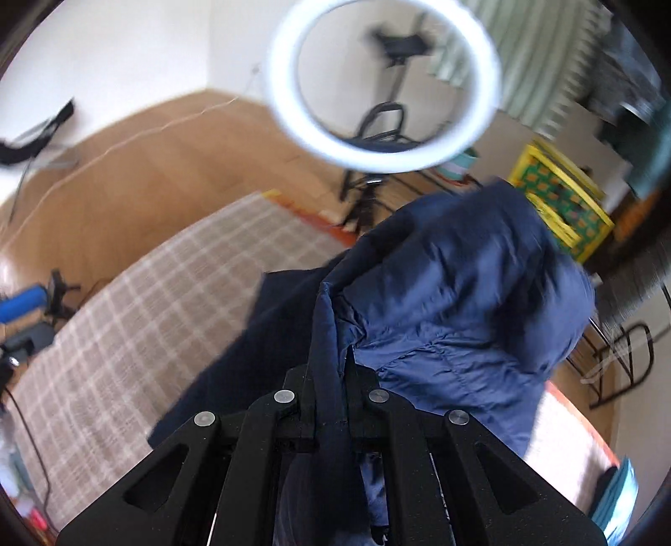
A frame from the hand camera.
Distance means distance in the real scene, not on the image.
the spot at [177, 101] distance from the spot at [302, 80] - 122.2 cm
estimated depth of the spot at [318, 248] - 35.1 cm
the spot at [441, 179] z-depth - 72.1 cm
